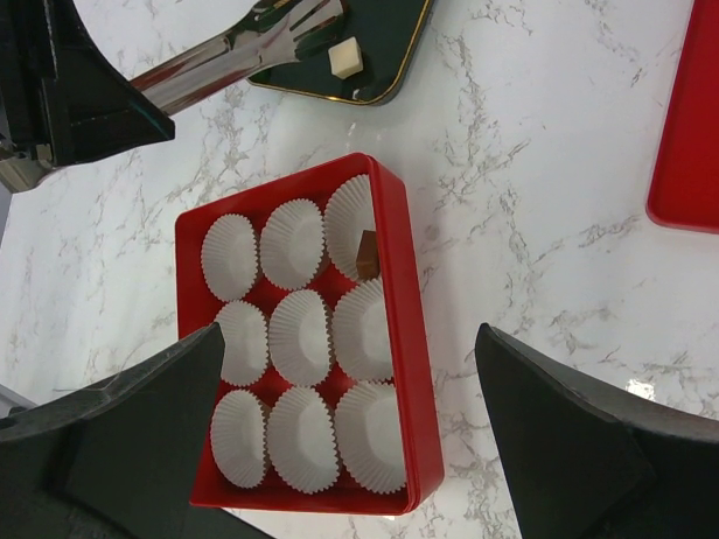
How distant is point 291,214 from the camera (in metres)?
0.40

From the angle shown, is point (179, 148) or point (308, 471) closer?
point (308, 471)

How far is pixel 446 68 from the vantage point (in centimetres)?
37.7

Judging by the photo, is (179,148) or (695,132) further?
(179,148)

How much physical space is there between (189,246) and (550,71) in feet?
1.09

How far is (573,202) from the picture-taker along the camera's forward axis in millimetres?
318

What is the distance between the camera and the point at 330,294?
374 mm

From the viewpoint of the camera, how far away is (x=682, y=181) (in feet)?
0.94

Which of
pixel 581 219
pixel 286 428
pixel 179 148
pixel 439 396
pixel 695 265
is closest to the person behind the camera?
pixel 695 265

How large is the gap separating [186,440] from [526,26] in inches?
14.61

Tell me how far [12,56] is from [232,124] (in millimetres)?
273

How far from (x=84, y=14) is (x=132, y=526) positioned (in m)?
0.79

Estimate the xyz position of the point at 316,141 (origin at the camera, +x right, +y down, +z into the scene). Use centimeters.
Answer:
(-4.0, -11.9, 42.8)

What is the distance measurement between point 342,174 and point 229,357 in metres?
0.19

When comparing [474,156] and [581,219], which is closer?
[581,219]

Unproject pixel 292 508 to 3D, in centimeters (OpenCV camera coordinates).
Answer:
(-4.8, 17.0, 32.1)

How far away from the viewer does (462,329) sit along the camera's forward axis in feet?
1.12

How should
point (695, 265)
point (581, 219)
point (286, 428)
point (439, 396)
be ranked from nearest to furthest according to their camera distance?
point (695, 265) < point (581, 219) < point (439, 396) < point (286, 428)

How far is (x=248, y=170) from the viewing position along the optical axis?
46.2 centimetres

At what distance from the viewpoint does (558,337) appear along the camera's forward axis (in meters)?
0.31

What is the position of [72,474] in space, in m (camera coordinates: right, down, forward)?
(-0.045, 0.032, 0.070)

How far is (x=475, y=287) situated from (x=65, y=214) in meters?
0.56

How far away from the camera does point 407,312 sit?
32.3 cm
